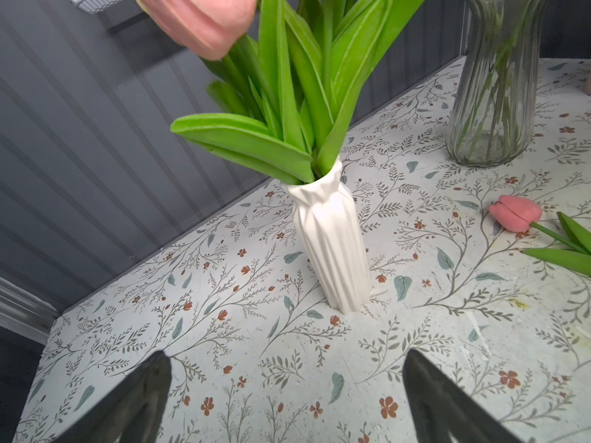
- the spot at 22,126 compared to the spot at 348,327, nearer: spot at 348,327
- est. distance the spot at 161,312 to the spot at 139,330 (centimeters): 4.0
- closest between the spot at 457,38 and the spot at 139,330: spot at 139,330
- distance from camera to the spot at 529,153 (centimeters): 37.8
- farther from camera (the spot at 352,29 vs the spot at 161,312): spot at 161,312
